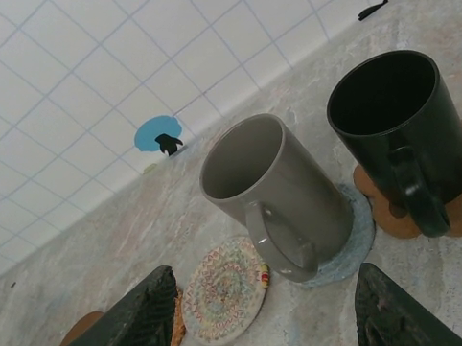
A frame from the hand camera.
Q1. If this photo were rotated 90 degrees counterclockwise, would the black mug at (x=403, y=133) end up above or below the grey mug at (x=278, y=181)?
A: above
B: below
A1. A

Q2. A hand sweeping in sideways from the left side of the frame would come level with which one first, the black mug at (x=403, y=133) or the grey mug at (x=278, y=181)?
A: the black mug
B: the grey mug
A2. B

